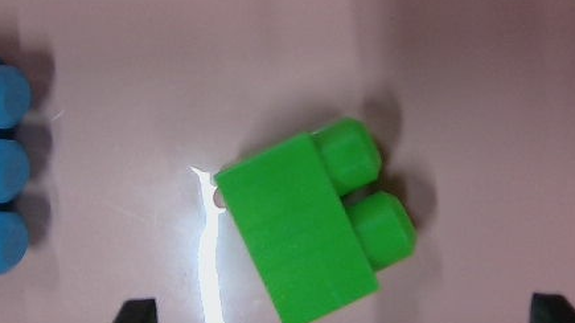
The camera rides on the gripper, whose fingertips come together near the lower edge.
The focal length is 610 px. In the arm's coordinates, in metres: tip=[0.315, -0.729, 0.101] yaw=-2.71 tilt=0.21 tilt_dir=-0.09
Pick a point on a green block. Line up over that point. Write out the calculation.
Green block: pixel (313, 220)
Where the gripper would land: (360, 244)
Gap right in the picture ≈ -0.017 m
Gap up in the picture ≈ 0.009 m
Picture right, in the arm's axes = (cos(yaw), sin(yaw)) = (cos(-2.71), sin(-2.71)) = (-0.908, -0.418)
Picture up, in the arm's axes = (-sin(yaw), cos(yaw)) = (0.418, -0.908)
Move = gap right · picture right + gap up · picture up = -0.017 · (-0.908, -0.418) + 0.009 · (0.418, -0.908) = (0.019, -0.001) m
Goal = tip + move = (0.315, -0.729) + (0.019, -0.001) = (0.334, -0.730) m
Length of the move = √(0.019² + (-0.001)²) = 0.019 m
Lined up before moving (within 0.02 m)? 0.019 < 0.02, so yes
